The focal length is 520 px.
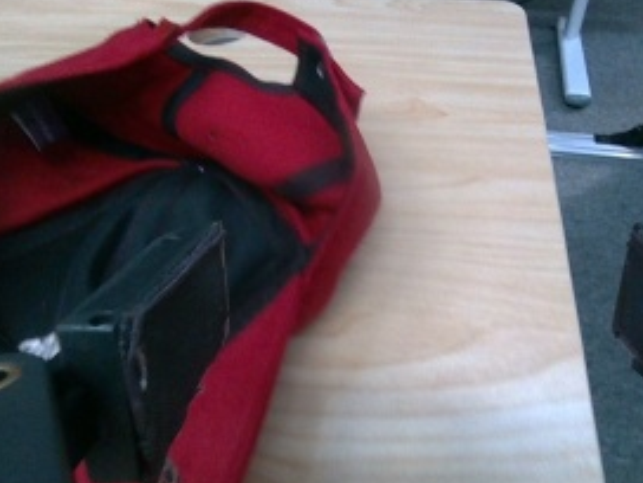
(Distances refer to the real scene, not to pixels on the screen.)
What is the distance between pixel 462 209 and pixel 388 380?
104 millimetres

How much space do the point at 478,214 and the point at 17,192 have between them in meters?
0.231

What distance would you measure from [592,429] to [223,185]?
19.9 cm

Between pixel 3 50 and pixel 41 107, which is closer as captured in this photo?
pixel 41 107

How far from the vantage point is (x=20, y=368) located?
66 mm

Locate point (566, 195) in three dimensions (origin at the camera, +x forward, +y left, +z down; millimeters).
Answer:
(1109, -553, -104)

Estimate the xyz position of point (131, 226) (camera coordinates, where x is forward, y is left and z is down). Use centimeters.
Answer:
(25.2, 8.9, -0.7)

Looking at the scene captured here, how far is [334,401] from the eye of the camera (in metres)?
0.197

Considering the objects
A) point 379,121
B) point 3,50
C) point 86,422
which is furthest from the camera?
point 3,50

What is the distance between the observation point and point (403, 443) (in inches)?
7.22

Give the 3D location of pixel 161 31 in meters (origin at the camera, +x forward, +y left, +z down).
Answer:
(0.250, 0.075, -0.100)

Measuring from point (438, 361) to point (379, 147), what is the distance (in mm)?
143

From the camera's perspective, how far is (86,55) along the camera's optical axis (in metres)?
0.250

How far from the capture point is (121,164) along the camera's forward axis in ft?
0.964

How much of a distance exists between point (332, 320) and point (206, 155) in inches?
4.28

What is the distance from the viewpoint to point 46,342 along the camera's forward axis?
0.222 metres

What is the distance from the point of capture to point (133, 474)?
0.074 m

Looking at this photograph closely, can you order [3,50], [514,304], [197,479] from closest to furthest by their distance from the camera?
1. [197,479]
2. [514,304]
3. [3,50]

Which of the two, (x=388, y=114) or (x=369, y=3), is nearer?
(x=388, y=114)

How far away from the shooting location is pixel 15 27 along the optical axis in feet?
1.506

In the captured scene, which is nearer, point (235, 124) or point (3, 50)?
point (235, 124)

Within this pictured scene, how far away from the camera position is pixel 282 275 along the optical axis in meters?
0.233

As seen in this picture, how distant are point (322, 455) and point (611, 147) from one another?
1262mm
